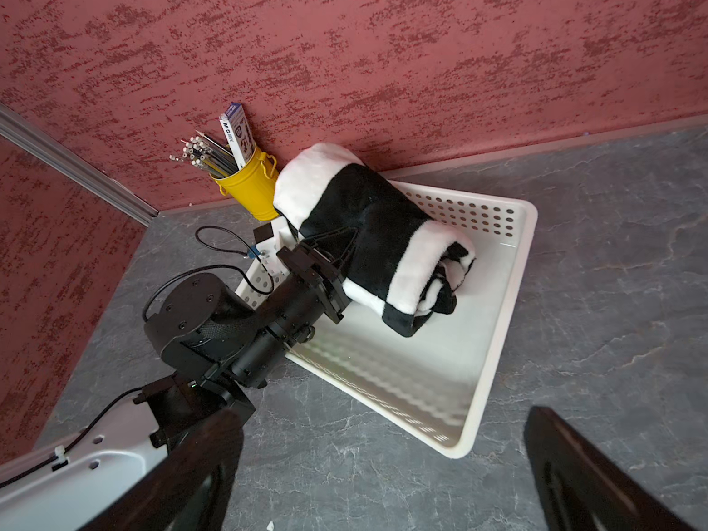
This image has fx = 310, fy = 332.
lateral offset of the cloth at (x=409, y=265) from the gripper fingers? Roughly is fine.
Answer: 3 cm to the right
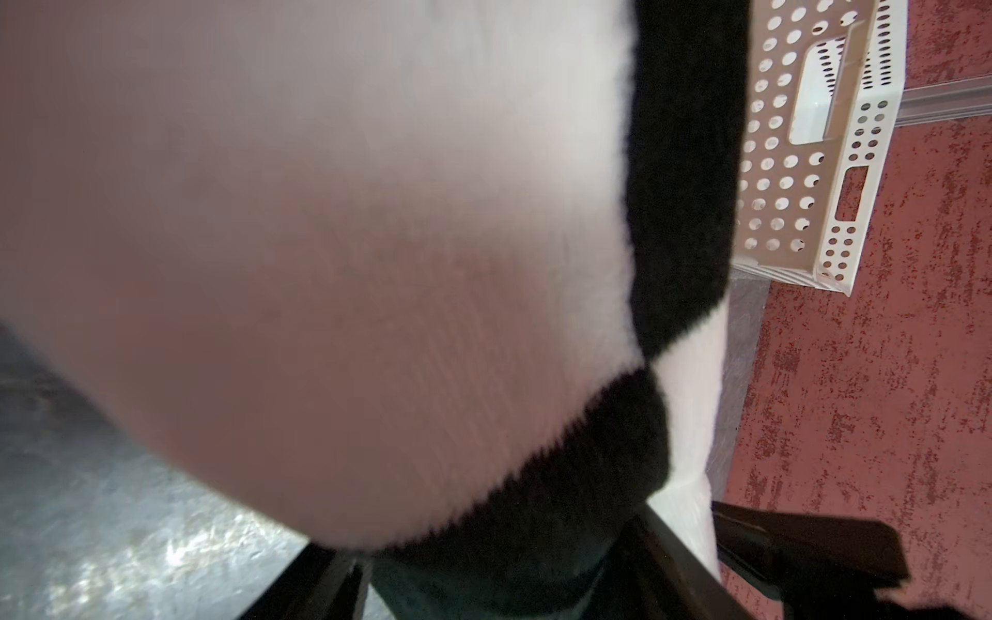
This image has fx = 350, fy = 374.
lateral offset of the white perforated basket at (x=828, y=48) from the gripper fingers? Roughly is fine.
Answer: 25 cm to the right
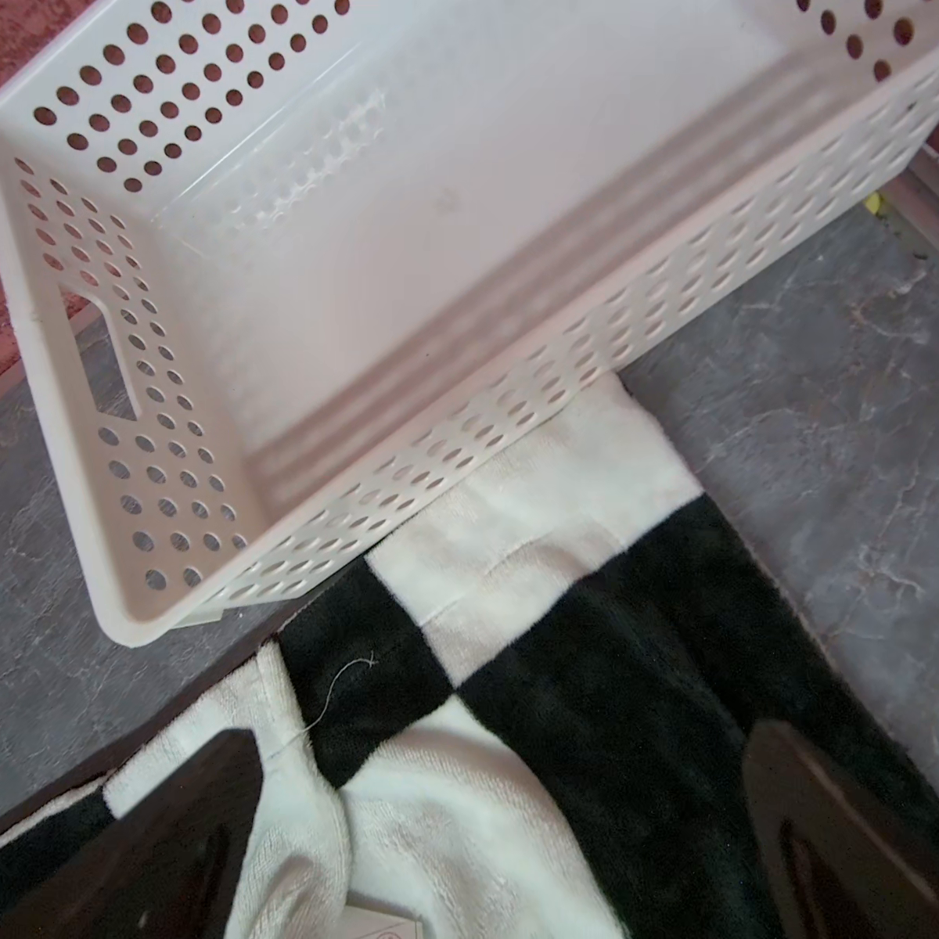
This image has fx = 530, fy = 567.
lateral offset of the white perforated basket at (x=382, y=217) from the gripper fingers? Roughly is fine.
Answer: 6 cm to the left
